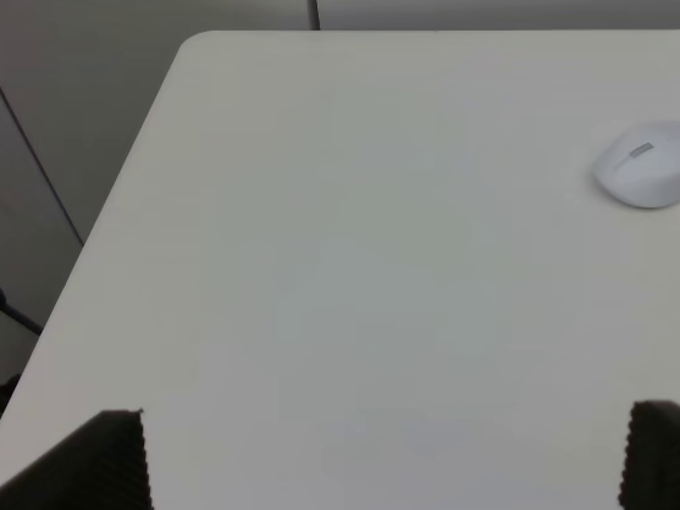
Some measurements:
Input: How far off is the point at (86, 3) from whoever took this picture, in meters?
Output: The point at (86, 3) sits about 0.675 m away.
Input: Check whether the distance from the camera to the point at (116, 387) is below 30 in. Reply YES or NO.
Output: YES.
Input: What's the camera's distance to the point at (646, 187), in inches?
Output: Close to 19.6 in.
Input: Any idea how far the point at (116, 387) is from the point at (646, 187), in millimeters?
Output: That's roughly 361 mm.
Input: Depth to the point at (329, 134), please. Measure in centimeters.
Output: 55.9 cm, roughly.
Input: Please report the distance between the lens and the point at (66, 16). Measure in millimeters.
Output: That's 687 mm.
